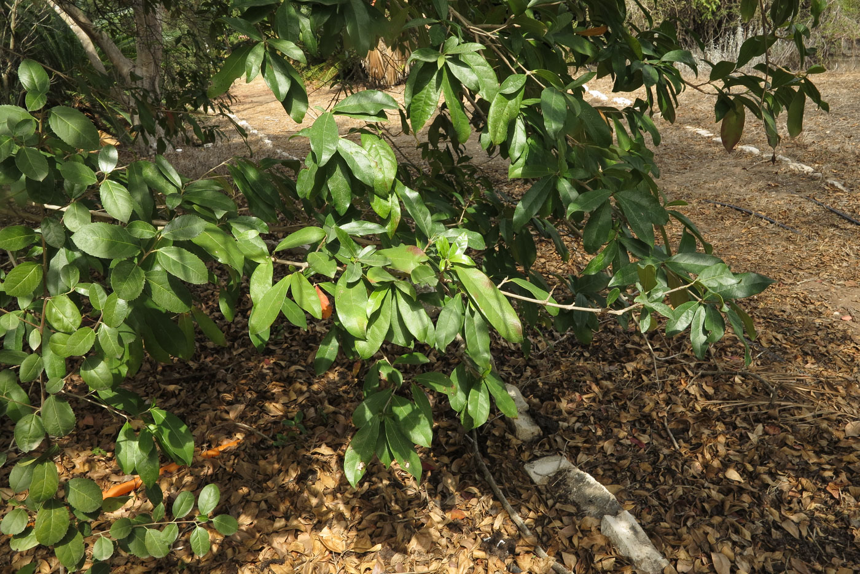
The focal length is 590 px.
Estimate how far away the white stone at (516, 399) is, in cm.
266.4
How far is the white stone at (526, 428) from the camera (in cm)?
255.5
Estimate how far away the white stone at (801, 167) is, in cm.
556.4
